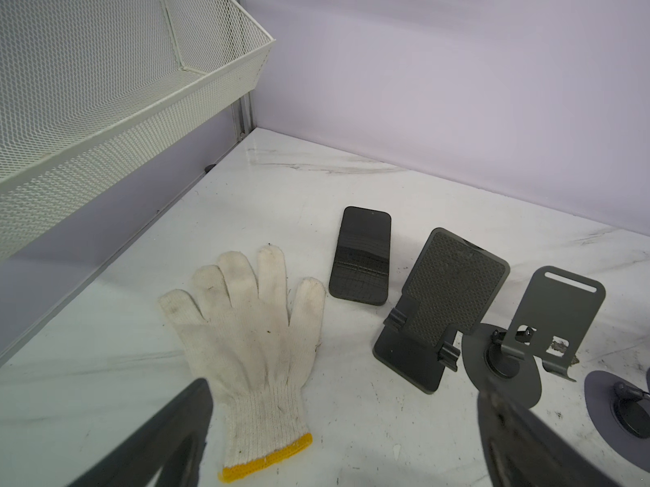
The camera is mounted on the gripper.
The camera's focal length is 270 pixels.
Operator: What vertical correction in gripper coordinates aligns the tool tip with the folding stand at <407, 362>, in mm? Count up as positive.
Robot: -141
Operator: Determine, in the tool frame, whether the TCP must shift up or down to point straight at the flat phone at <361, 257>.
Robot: down
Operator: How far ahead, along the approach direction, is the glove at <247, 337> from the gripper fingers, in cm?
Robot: 14.0
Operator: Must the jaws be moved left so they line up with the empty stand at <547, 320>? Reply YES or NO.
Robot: NO
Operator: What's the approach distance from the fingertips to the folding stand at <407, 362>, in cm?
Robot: 13.3
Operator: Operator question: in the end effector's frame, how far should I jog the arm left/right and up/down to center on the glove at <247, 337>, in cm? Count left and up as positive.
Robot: (10.1, -11.7)
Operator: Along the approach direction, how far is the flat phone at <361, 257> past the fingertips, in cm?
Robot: 25.4
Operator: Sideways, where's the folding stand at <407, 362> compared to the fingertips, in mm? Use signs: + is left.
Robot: -60
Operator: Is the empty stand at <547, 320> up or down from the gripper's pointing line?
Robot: down
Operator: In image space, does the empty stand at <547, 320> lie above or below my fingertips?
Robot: above
